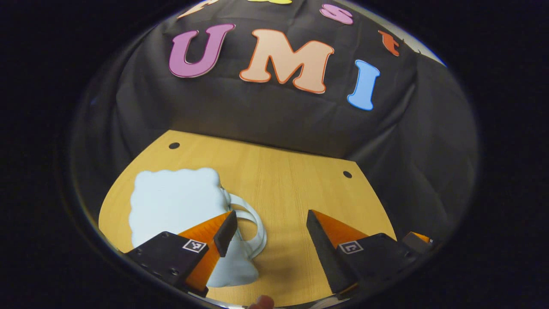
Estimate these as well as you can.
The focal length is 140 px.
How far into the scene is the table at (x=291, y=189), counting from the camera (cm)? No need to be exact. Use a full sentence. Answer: In camera coordinates, the table at (x=291, y=189) has a depth of 46 cm.
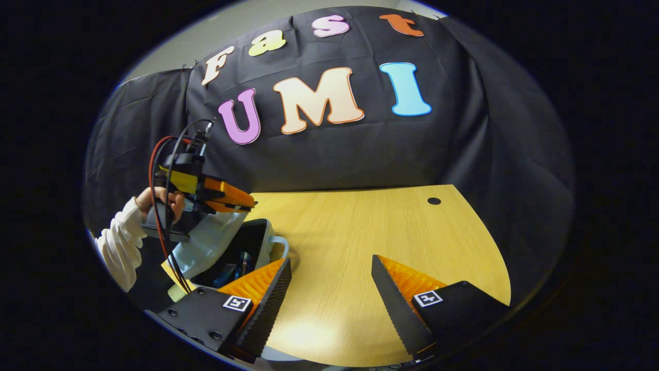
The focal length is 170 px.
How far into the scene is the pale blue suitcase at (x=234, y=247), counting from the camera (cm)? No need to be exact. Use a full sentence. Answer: In camera coordinates, the pale blue suitcase at (x=234, y=247) has a depth of 47 cm.
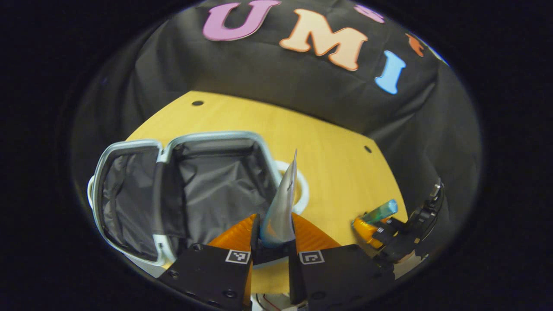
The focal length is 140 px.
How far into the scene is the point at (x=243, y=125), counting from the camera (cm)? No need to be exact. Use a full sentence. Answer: In camera coordinates, the point at (x=243, y=125) has a depth of 46 cm.
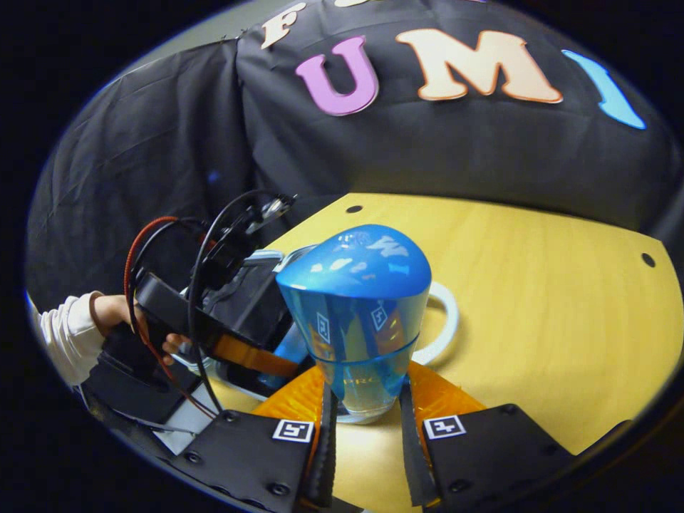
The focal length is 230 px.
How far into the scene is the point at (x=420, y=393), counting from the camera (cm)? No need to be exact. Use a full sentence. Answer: In camera coordinates, the point at (x=420, y=393) has a depth of 9 cm.
